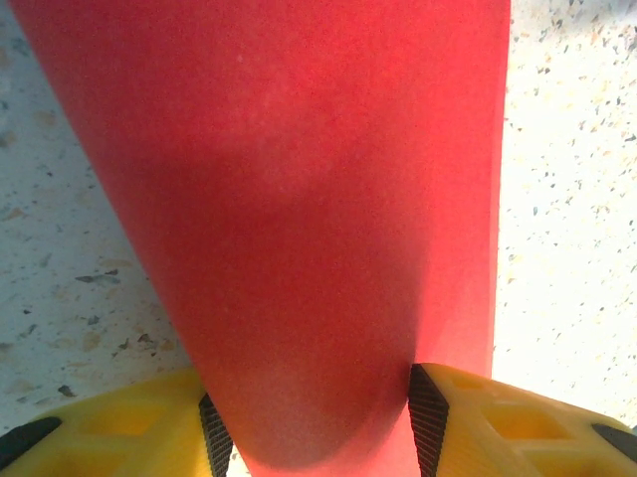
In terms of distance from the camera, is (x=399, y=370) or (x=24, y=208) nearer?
(x=24, y=208)

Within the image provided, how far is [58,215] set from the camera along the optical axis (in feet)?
0.209

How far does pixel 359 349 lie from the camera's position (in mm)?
86

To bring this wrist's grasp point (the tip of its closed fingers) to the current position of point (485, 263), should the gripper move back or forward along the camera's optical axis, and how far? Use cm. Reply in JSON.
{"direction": "forward", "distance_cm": 2.1}

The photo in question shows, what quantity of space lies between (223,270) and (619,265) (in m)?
0.163

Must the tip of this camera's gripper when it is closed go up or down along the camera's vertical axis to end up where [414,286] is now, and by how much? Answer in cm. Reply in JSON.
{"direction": "up", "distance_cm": 2.3}

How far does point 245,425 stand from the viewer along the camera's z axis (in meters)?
0.076

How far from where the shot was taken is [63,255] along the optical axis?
0.218ft

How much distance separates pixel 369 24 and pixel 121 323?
0.237 ft

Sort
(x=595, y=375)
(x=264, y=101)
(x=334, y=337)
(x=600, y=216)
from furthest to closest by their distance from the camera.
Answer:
1. (x=595, y=375)
2. (x=600, y=216)
3. (x=334, y=337)
4. (x=264, y=101)

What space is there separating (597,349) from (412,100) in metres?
0.170

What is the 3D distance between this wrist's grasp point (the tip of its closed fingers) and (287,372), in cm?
2.0

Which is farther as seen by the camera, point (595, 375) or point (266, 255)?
point (595, 375)

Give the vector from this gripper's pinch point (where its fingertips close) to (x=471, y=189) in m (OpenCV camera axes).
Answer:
(0.036, -0.046, 0.002)

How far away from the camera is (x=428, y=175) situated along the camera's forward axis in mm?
84

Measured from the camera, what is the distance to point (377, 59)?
6.8 centimetres

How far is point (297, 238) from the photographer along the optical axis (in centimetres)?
7.1

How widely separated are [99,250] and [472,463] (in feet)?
0.233

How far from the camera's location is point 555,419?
6.2 centimetres

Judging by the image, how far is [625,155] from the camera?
4.93 inches

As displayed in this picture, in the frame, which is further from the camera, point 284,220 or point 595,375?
point 595,375

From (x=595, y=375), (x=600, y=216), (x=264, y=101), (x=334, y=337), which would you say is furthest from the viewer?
(x=595, y=375)

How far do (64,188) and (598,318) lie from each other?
0.196 m

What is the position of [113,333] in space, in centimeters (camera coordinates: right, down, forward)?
(-4.0, 1.9, 7.6)

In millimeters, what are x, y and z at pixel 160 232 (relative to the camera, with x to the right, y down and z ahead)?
(-25, -1, 62)

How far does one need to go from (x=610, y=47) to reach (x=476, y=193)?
0.055m

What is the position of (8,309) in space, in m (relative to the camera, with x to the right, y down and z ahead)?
(-0.054, 0.012, 0.066)
